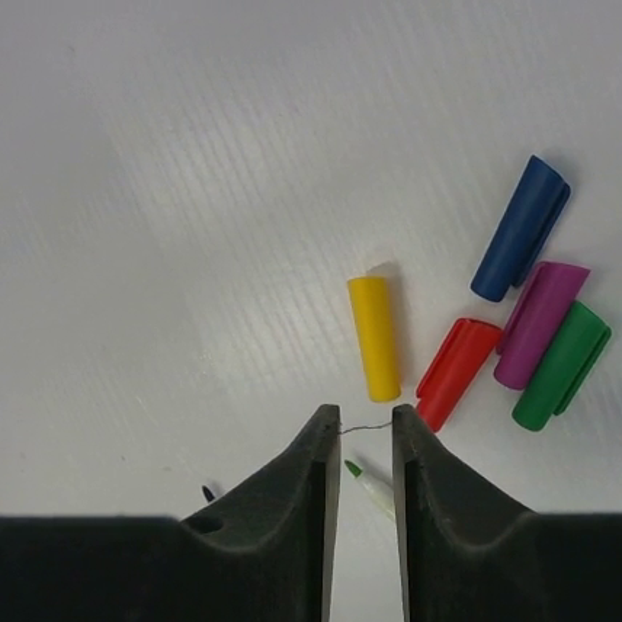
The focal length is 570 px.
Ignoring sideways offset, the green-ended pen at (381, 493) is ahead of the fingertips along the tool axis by 0.9 centimetres.
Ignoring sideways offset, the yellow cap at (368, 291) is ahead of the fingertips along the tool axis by 4.8 centimetres.
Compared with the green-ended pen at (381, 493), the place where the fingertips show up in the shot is higher.
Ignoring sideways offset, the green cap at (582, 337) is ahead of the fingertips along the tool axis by 2.7 centimetres.
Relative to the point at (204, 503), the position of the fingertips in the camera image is higher.
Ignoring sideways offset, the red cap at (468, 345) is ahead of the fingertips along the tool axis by 3.3 centimetres.
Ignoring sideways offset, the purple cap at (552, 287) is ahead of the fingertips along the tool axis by 3.7 centimetres.
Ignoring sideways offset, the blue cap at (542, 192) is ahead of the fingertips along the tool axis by 5.3 centimetres.
